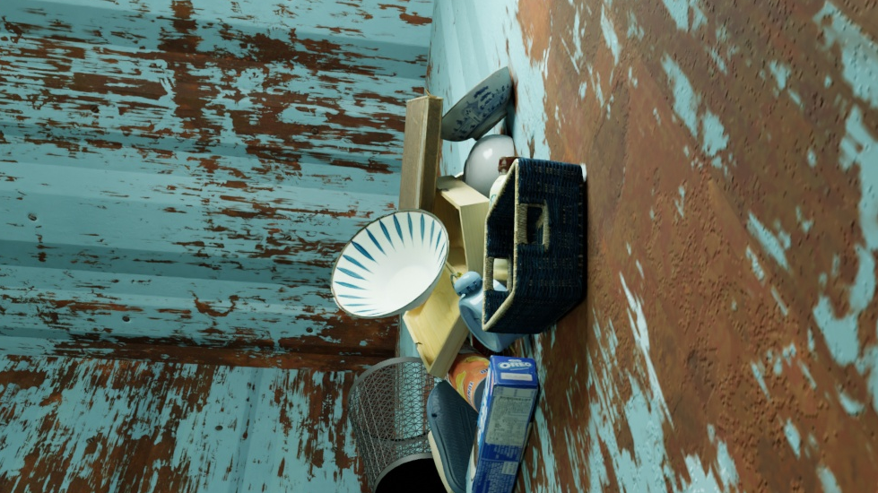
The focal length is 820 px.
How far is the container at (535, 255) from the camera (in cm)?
88.1
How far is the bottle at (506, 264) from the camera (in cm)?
104.9
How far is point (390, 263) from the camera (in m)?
1.083
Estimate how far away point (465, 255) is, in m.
1.160
